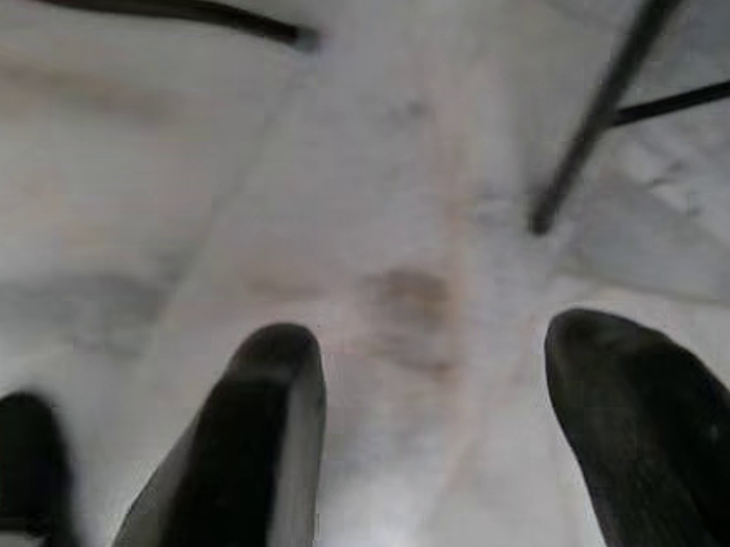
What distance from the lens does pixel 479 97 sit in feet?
2.212

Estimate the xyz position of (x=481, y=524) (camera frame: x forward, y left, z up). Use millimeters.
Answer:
(634, -110, -237)

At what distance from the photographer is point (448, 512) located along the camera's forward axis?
0.634 metres

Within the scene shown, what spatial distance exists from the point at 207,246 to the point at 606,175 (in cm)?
40.1

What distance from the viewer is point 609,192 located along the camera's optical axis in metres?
0.668

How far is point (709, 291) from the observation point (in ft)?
2.178

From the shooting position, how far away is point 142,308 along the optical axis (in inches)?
25.40

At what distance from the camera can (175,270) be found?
64.9 centimetres

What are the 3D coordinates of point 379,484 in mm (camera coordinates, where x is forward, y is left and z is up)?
(635, -14, -200)

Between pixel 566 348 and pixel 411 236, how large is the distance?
56.6 cm

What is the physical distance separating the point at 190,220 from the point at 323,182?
0.440 feet

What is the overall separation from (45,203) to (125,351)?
0.538ft

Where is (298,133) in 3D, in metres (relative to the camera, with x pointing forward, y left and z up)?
(0.665, 0.066, 0.137)

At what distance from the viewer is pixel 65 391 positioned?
2.088 ft

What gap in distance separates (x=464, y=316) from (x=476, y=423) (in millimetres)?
102

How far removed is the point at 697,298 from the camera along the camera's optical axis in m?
0.662

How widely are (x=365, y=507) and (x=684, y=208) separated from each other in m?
0.431

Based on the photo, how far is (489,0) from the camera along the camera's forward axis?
690mm
